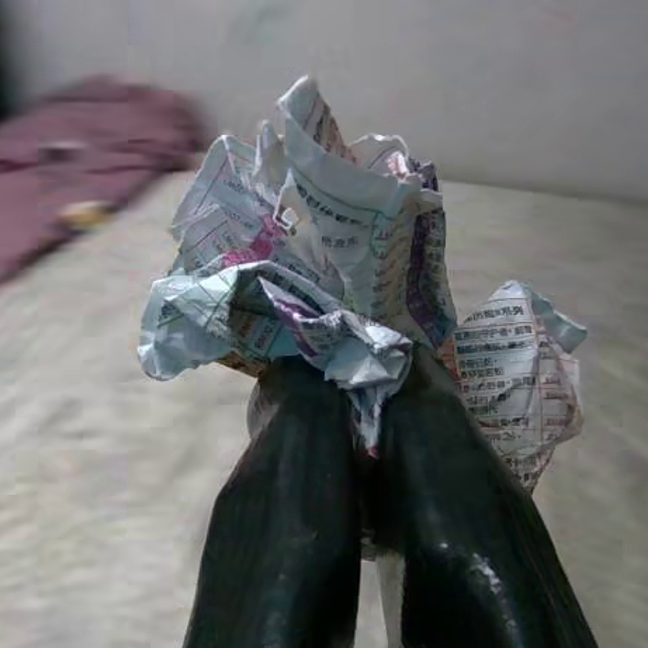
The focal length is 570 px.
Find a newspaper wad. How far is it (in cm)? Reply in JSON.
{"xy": [309, 235], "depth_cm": 8.9}
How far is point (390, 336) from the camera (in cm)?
7.5
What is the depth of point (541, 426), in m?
0.11
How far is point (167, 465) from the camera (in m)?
0.56
